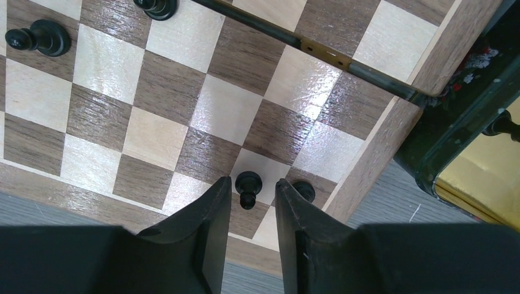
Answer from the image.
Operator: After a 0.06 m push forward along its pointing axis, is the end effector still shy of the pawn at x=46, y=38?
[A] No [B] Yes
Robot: A
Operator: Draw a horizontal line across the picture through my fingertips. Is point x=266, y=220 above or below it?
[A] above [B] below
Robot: B
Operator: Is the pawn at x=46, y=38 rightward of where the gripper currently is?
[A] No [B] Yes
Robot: A
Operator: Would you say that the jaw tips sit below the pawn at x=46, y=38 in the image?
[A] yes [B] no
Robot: A
